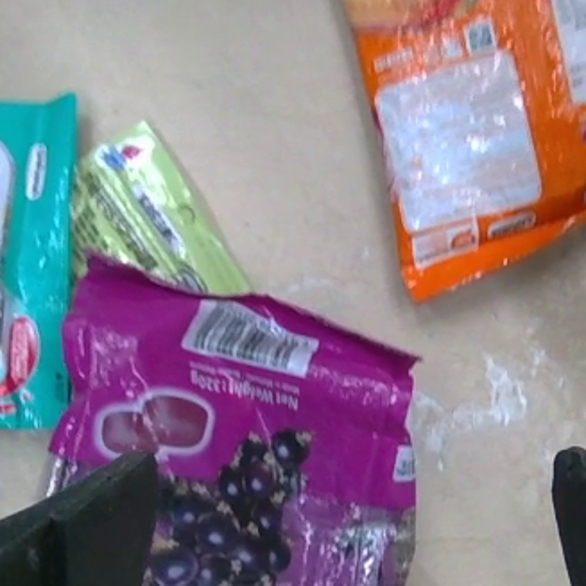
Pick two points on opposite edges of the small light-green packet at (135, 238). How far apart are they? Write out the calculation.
Real size ≈ 6.1 cm
Opposite edges: (73, 273), (202, 202)
Size in pixels = √((202 − 73)² + (273 − 202)²) = 147 px
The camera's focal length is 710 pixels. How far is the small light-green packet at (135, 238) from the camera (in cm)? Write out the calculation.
Depth = focal length × real size ÷ size in pixels = 710 × 6.1 ÷ 147 = 29.5 cm
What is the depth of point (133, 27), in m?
0.300
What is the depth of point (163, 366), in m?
0.235
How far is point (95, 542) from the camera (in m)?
0.114
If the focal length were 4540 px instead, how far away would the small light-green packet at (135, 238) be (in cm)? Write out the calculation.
Depth = focal length × real size ÷ size in pixels = 4540 × 6.1 ÷ 147 = 188.4 cm
